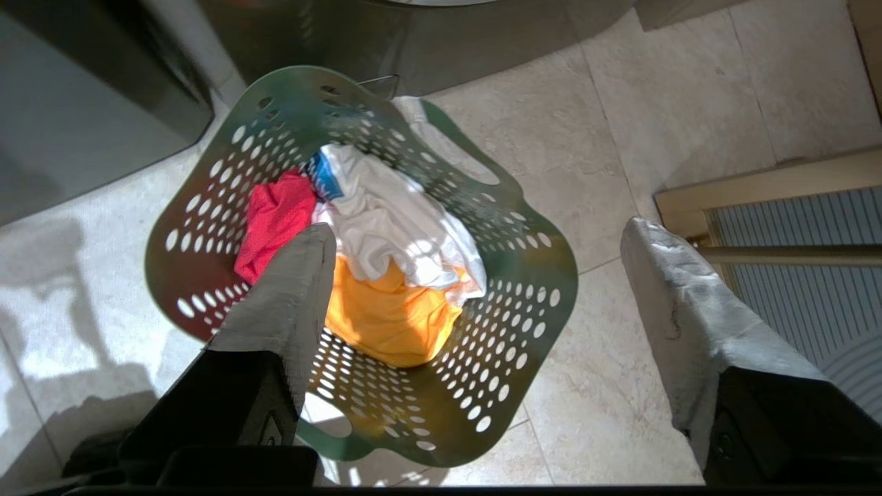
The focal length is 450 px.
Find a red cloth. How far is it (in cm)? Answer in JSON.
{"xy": [283, 200], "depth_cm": 54.0}
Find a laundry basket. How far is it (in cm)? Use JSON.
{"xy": [430, 412], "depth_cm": 52.9}
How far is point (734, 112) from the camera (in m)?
0.859
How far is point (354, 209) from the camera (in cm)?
56.3
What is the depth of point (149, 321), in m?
0.637
